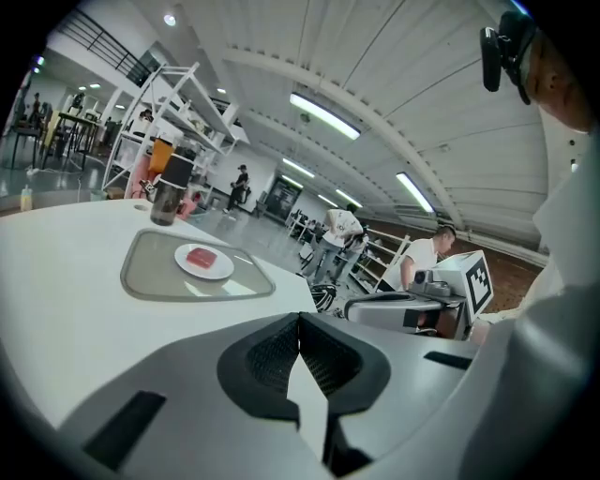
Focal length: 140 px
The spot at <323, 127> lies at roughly eight feet from the camera.
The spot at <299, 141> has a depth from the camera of eleven feet.
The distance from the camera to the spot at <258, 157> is fifteen feet.
